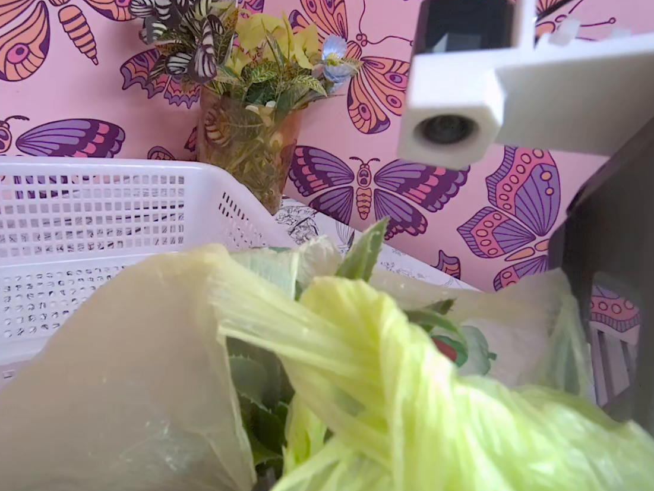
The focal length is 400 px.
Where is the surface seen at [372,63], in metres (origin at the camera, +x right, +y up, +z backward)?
(0.065, 0.260, -0.655)

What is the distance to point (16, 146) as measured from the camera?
0.493 metres

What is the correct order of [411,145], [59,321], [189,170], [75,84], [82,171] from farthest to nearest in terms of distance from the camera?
[75,84], [189,170], [82,171], [59,321], [411,145]

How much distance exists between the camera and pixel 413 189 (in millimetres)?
683

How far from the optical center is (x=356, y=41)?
65.5 centimetres

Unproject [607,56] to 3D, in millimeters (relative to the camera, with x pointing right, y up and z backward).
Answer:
(79, 50, -131)

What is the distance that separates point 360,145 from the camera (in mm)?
700

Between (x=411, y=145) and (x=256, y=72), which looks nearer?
(x=411, y=145)

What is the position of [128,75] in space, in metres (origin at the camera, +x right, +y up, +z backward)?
(-0.313, 0.247, -0.613)

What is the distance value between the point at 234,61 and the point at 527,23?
1.488 feet

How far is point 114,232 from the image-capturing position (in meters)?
0.439

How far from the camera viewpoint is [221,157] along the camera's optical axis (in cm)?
58.3

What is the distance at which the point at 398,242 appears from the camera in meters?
0.723

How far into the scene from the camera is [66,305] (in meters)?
0.367

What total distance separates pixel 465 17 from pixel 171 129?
69.3cm

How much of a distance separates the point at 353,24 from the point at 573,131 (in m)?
0.571

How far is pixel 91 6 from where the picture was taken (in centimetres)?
52.7

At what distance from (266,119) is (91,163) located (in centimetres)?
23.6

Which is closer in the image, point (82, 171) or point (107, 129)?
point (82, 171)

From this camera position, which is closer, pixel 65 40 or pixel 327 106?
pixel 65 40

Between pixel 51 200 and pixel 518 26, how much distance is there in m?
0.427

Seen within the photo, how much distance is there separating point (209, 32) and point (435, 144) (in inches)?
14.61

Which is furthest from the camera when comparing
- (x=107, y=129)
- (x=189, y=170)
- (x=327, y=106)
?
(x=327, y=106)
